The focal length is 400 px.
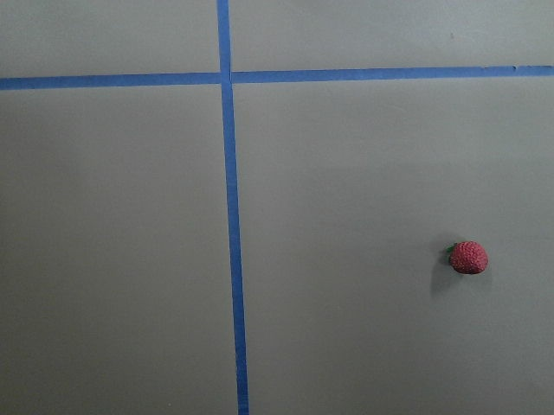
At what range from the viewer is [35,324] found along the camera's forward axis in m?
0.352

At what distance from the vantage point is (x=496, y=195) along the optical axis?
37.6 cm

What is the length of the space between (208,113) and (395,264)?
21.7 cm

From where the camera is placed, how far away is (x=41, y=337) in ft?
1.160

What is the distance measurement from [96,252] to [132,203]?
5.3cm

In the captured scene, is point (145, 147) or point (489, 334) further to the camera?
point (489, 334)

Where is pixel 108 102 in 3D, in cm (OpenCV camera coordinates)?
(-14.4, -9.2, 34.4)

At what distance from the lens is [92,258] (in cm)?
35.2

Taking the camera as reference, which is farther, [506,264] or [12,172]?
[506,264]

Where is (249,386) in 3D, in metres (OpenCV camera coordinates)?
(-0.026, 0.163, 0.371)

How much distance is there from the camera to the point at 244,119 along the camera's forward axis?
0.353 m

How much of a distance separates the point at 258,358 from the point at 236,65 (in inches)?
10.38

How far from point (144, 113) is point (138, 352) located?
0.695ft

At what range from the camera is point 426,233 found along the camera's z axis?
374mm

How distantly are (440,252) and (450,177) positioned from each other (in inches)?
2.75

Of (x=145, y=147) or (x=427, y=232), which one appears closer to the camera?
(x=145, y=147)

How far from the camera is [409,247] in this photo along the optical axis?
0.374 m

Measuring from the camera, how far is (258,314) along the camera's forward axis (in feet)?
1.204

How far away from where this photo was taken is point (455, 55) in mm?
363

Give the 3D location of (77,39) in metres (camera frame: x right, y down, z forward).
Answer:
(-0.169, -0.144, 0.338)

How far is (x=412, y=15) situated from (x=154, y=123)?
0.247 metres
